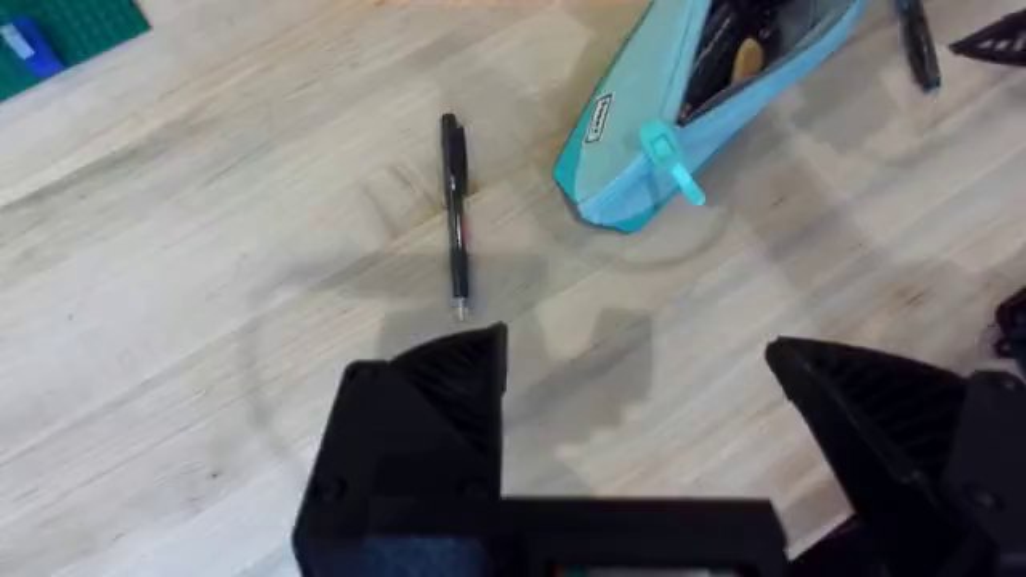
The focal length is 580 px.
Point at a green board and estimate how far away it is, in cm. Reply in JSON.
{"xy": [84, 24], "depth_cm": 37.4}
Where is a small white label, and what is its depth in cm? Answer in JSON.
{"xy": [597, 127], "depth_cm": 38.0}
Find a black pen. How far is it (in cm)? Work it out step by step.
Location: (454, 137)
Edges: (453, 114), (459, 319)
Size in pixels = sqrt((459 - 453)**2 + (319 - 114)**2) = 205 px
Real size ~ 14.2 cm
Distance from the camera = focal length * real size / size in pixels = 580 * 14.2 / 205 = 40.2 cm
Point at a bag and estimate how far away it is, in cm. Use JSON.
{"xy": [632, 157], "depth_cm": 34.1}
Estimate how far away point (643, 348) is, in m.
0.430
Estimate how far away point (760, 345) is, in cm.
44.5
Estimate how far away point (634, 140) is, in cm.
34.2
